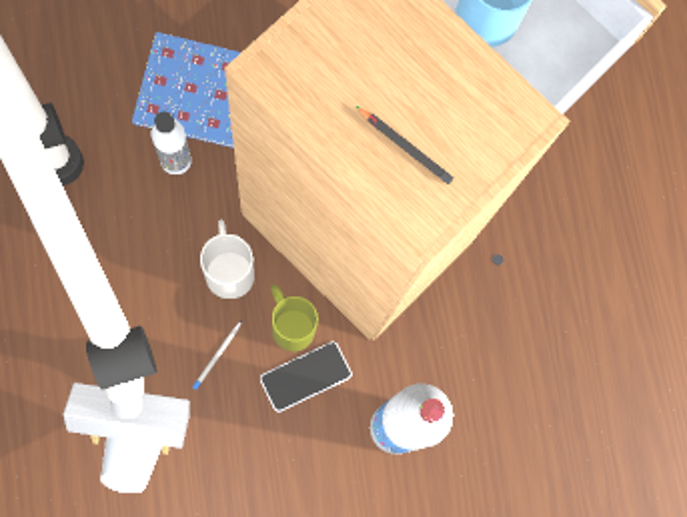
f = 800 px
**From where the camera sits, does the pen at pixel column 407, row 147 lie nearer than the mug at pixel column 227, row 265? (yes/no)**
Yes

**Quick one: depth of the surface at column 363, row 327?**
The surface at column 363, row 327 appears at a camera distance of 1.31m.

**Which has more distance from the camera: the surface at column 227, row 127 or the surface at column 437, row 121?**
Checking the surface at column 437, row 121 against the surface at column 227, row 127, the farther from the camera turns out to be the surface at column 227, row 127.

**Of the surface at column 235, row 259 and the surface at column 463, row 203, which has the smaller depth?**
Depth-wise, of the surface at column 235, row 259 and the surface at column 463, row 203, the nearer is the surface at column 463, row 203.

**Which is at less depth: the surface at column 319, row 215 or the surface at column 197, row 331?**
In the comparison between the surface at column 319, row 215 and the surface at column 197, row 331, the closer to the camera is the surface at column 319, row 215.

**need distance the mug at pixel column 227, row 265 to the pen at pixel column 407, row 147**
Between the mug at pixel column 227, row 265 and the pen at pixel column 407, row 147, the distance is 0.53m.

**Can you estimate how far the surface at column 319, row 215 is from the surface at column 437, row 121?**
The distance of the surface at column 437, row 121 from the surface at column 319, row 215 is about 0.20m.

